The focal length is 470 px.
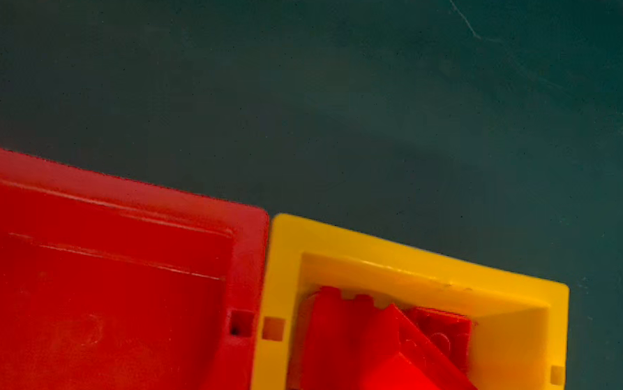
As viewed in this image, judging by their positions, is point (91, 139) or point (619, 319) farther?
point (619, 319)

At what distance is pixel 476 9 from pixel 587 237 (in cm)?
14.6

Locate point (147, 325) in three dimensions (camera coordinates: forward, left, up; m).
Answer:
(0.207, 0.069, -0.053)

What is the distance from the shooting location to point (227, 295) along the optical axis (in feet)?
0.476

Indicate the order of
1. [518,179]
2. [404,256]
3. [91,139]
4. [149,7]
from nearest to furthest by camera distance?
[404,256] < [91,139] < [149,7] < [518,179]

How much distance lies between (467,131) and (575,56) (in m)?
0.102

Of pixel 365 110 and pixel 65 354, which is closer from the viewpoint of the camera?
pixel 65 354

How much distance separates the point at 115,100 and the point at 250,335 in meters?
0.138

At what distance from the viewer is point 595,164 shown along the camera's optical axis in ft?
0.953

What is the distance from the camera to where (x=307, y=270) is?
0.167 metres

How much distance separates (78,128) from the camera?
22.9cm

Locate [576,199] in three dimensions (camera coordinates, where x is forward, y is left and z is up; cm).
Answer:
(28.0, -16.8, -0.2)

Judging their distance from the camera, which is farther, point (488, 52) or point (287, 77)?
point (488, 52)

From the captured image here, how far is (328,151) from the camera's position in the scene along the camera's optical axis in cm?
25.2

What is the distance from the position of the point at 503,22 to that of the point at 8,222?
27.4 centimetres

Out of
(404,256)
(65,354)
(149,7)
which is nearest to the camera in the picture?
(404,256)

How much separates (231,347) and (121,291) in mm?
89

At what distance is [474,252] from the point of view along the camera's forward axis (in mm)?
255

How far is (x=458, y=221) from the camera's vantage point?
0.845 feet

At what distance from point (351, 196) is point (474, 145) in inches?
3.25

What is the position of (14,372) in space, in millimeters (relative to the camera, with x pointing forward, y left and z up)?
(193, 115, -66)

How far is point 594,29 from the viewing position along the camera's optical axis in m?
0.317

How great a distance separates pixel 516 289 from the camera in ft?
0.551
